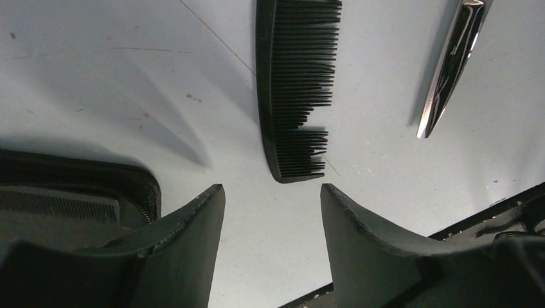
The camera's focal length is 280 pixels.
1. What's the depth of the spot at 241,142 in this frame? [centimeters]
15
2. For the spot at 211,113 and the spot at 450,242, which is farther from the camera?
spot at 450,242
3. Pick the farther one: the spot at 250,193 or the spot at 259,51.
spot at 250,193
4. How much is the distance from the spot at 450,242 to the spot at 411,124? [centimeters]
11
